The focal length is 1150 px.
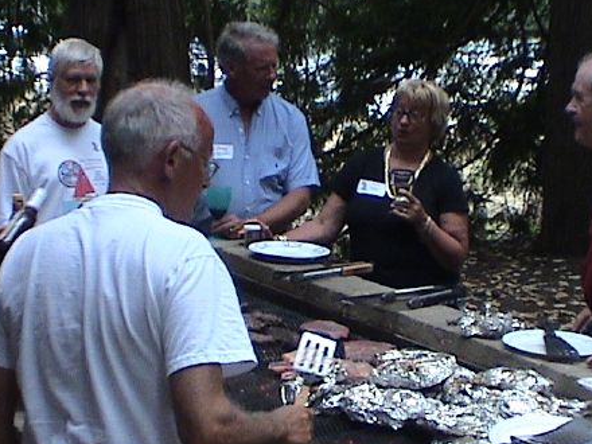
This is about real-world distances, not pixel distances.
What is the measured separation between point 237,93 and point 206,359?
2.87 m

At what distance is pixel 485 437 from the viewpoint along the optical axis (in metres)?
2.51

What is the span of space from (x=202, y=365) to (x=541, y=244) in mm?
7093

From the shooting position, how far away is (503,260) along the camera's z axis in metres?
8.71

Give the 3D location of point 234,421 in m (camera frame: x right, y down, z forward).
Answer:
(-0.10, 0.34, 1.96)

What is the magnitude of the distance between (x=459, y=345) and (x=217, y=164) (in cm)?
177

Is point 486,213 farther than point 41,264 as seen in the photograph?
Yes

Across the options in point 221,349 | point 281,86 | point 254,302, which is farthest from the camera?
point 281,86

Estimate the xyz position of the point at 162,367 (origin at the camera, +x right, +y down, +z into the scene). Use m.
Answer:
(-0.23, 0.25, 1.99)

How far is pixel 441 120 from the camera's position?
4.26m

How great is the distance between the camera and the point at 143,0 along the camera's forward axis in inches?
227

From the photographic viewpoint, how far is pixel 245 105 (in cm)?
473

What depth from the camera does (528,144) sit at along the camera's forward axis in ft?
31.6

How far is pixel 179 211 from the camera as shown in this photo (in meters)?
2.14

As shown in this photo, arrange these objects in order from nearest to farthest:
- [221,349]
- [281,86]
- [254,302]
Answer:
[221,349]
[254,302]
[281,86]

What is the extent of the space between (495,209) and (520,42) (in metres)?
1.46

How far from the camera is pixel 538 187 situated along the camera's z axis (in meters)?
9.75

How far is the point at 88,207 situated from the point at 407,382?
45.5 inches

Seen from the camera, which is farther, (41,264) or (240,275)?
(240,275)

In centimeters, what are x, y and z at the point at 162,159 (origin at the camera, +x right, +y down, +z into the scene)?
(-24, -11, 207)

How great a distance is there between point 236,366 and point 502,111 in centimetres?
805

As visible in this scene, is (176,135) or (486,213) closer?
(176,135)

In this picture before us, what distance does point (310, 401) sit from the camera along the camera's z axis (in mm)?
2949
